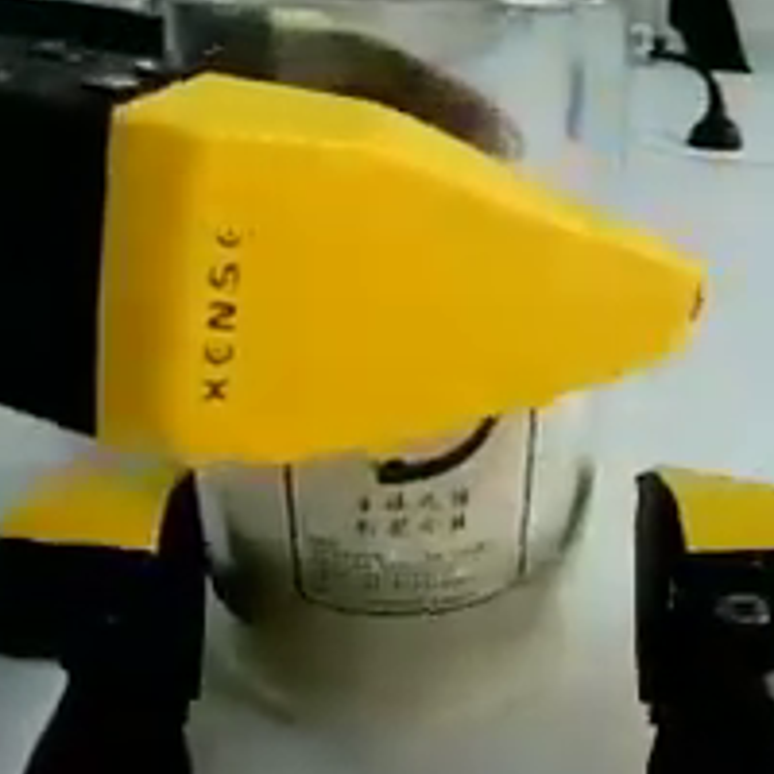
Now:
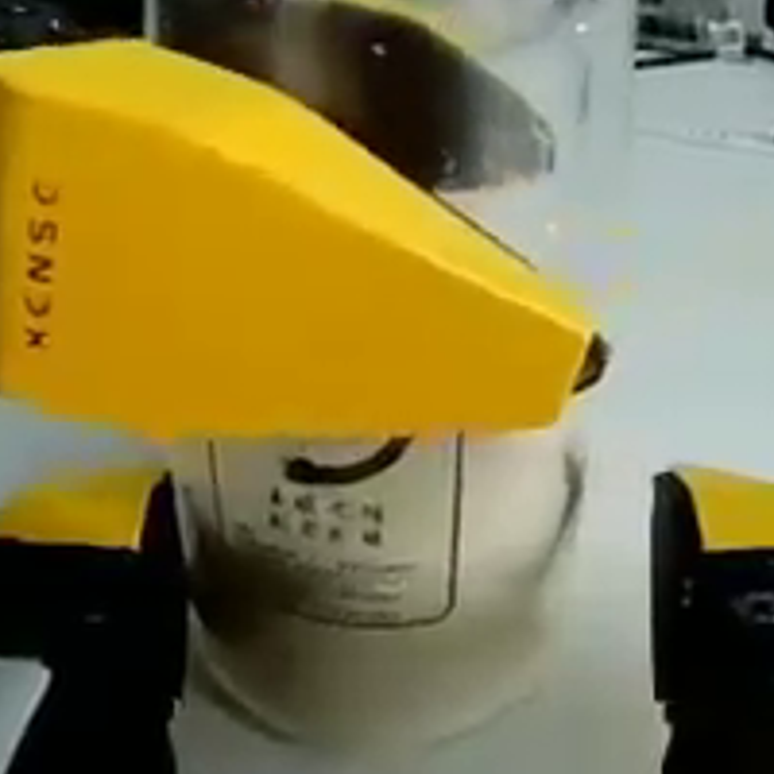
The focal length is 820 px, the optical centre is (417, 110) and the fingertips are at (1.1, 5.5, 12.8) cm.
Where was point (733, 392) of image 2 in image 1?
[681, 397]
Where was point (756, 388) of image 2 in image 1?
[700, 391]
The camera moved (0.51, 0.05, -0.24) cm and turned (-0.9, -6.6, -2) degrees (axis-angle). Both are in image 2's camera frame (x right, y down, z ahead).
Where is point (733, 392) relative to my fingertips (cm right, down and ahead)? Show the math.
In image 1: (681, 397)
Lens distortion: too large to triangulate
Estimated depth ≈ 18.4 cm
Right of the camera ≈ 7.8 cm
Down from the camera ≈ 7.0 cm
Offset = (right, down, depth) − fingertips = (7.8, 7.0, 18.4) − (1.1, 5.5, 12.8) = (6.7, 1.5, 5.6) cm
Would the fingertips close on that exact spot? no
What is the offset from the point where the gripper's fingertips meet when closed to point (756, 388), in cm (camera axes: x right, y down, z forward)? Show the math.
In image 1: (700, 391)
Lens distortion: too large to triangulate
Estimated depth ≈ 18.5 cm
Right of the camera ≈ 8.5 cm
Down from the camera ≈ 7.0 cm
Offset = (right, down, depth) − fingertips = (8.5, 7.0, 18.5) − (1.1, 5.5, 12.8) = (7.4, 1.5, 5.7) cm
Would the fingertips close on that exact spot? no
